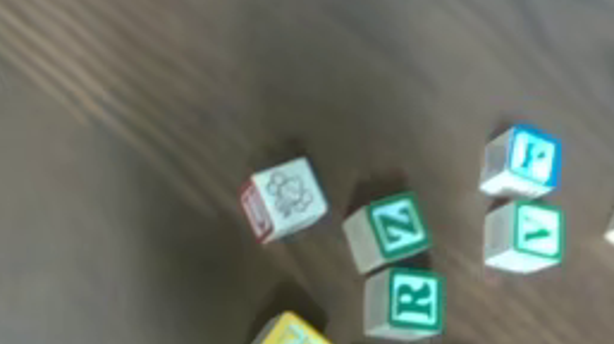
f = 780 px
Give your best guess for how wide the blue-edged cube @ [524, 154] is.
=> 39 millimetres.
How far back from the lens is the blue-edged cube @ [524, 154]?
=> 424 millimetres.
